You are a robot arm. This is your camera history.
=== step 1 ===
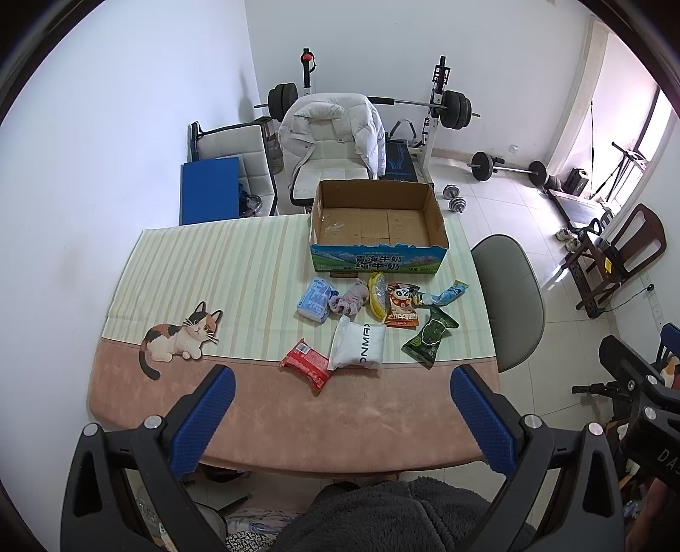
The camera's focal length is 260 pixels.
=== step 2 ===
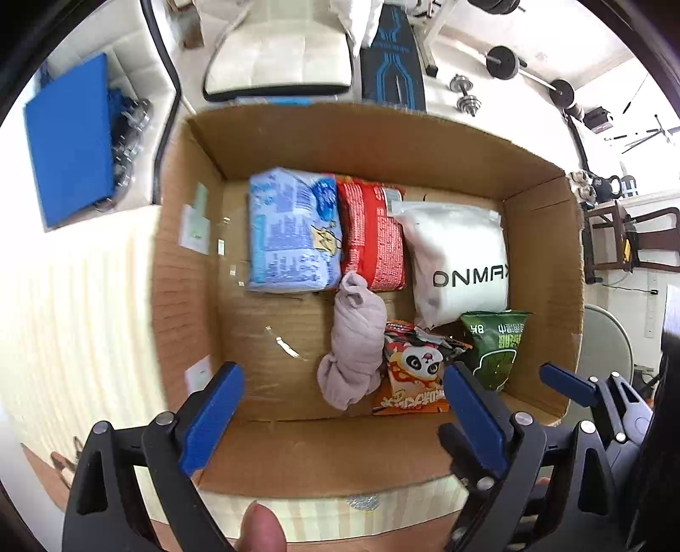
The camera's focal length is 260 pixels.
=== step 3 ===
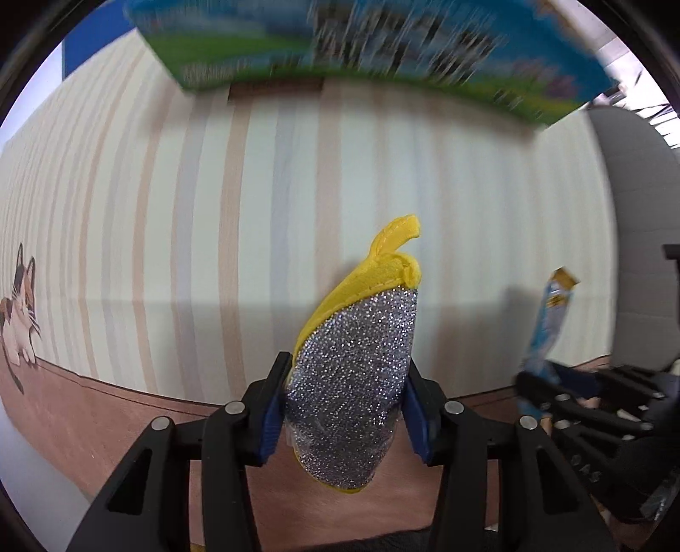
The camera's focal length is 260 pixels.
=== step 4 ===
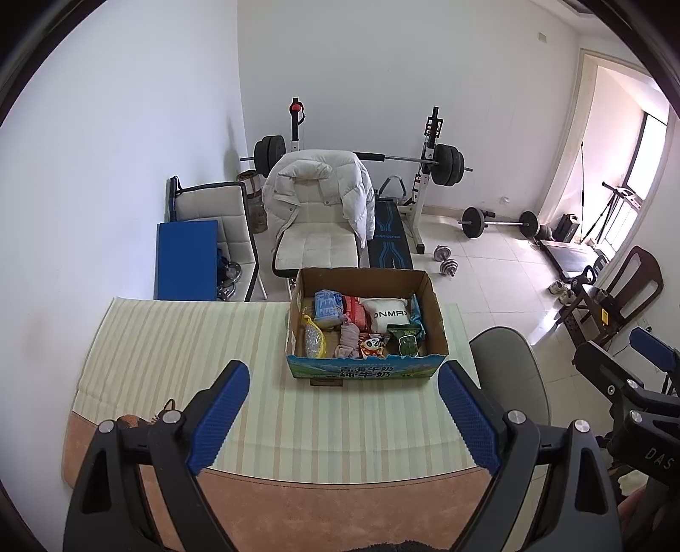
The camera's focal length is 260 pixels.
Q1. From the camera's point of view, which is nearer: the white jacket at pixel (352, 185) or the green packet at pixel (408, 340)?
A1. the green packet

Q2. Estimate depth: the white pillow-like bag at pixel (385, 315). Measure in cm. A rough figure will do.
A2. 62 centimetres

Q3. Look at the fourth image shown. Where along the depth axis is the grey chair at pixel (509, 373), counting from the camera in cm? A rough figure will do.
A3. 51 centimetres

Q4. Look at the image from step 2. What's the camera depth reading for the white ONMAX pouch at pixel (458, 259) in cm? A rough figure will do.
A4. 23 centimetres

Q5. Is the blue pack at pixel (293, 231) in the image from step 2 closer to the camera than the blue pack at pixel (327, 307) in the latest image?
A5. yes

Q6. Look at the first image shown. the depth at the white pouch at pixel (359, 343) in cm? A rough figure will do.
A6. 55 centimetres

